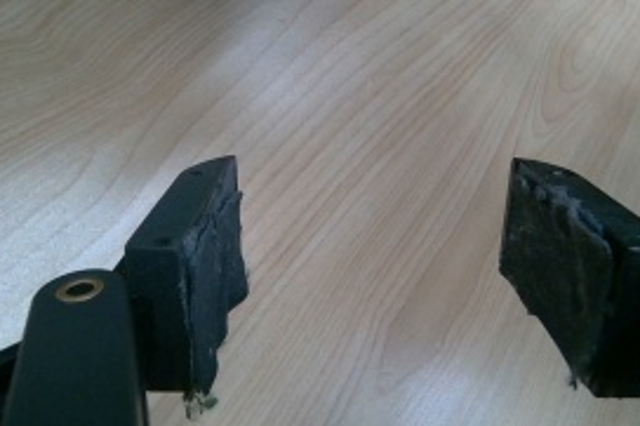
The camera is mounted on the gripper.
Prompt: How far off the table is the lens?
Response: 17 cm

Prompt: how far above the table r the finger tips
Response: 8 cm

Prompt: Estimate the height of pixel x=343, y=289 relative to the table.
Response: 0 cm

